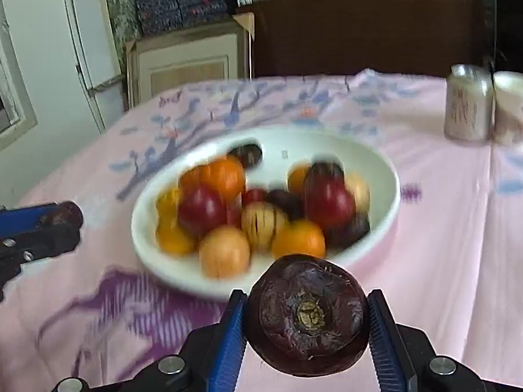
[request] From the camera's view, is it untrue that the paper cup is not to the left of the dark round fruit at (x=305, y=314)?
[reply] no
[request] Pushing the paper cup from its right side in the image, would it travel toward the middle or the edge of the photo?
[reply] the middle
